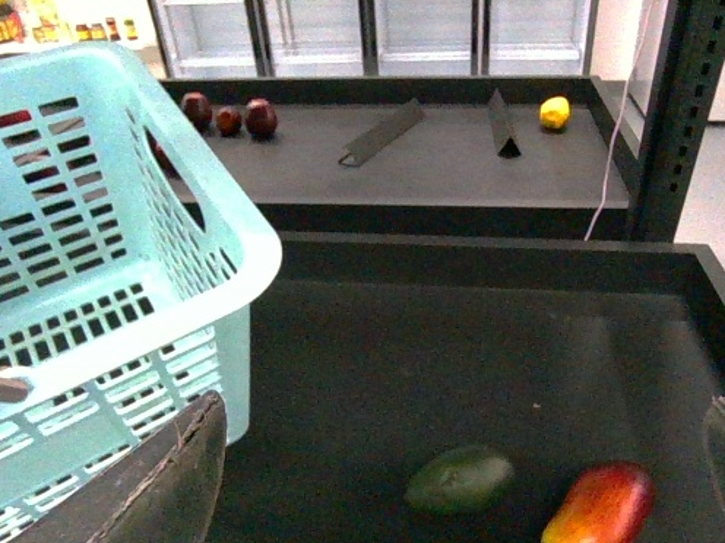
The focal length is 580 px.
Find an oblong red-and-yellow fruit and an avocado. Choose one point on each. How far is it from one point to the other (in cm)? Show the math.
Oblong red-and-yellow fruit: at (598, 515), depth ≈ 46.6 cm
Avocado: at (459, 480), depth ≈ 50.3 cm
Offset across the image ≈ 11.0 cm
Depth offset = 50.3 − 46.6 = 3.7 cm
Straight-line distance = √(offset across the image² + depth offset²) = √(11.0² + 3.7²) = 11.6 cm
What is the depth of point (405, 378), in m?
0.67
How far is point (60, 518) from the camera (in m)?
0.07
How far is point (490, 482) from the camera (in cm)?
50.6
